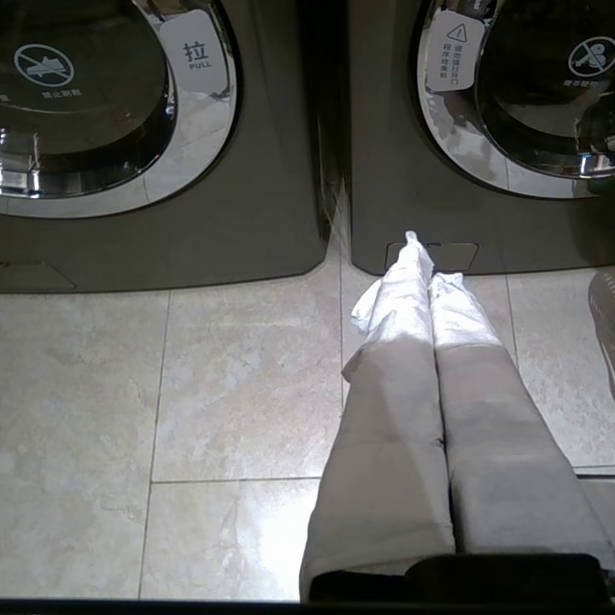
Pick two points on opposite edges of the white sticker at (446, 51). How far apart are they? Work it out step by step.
True size ≈ 5.3 cm
Edge pixels: (428, 48), (476, 57)
Size in pixels = sqrt((476 - 428)^2 + (57 - 48)^2) = 49 px
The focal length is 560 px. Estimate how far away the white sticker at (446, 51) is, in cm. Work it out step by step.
Distance from the camera = focal length * true size / size in pixels = 560 * 5.3 / 49 = 60.6 cm
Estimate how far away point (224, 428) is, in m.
1.025
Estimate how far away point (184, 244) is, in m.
0.945
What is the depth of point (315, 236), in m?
1.017
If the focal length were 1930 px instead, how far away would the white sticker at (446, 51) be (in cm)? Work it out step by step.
Distance from the camera = focal length * true size / size in pixels = 1930 * 5.3 / 49 = 208.8 cm
